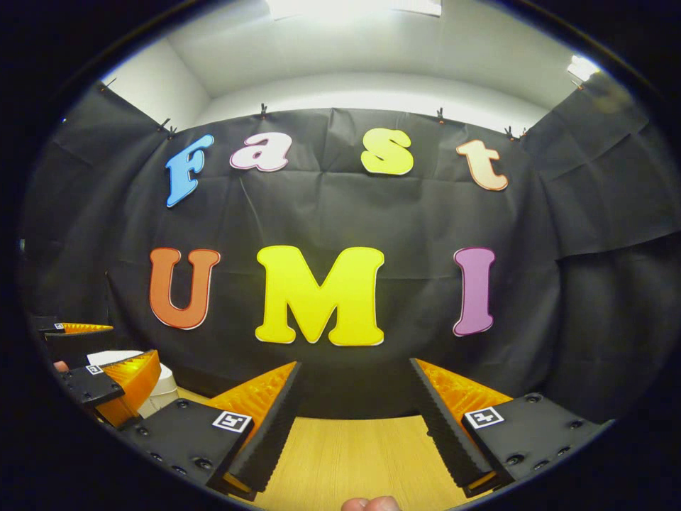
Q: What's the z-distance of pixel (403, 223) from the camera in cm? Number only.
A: 66.1
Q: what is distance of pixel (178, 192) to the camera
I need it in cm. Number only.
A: 66.5
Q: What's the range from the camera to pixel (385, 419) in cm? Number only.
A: 58.9
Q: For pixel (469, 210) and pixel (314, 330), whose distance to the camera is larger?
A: pixel (469, 210)
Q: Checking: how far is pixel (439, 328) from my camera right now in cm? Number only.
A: 57.9
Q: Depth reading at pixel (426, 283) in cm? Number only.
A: 60.4
